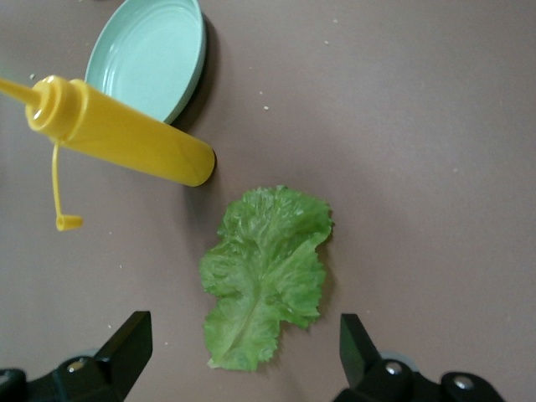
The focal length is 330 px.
(1) To shift the view from the lettuce toward the yellow squeeze bottle located at [85, 121], should the camera pan right or left?
[a] left
[b] right
Solution: [a]
(2) Claim one: the yellow squeeze bottle located at [85, 121] sits left of the lettuce. Claim two: the yellow squeeze bottle located at [85, 121] sits right of the lettuce. Which claim is false, the first claim or the second claim?
[a] the second claim
[b] the first claim
Solution: [a]
